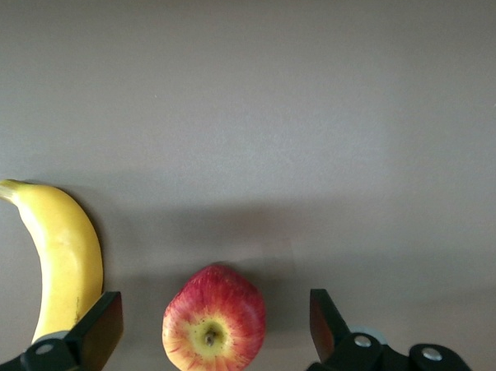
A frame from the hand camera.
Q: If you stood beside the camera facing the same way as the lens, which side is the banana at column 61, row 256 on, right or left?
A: Left.
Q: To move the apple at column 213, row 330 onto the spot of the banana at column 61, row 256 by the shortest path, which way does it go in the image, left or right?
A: Left.
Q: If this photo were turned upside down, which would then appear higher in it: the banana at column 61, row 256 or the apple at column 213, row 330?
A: The apple.
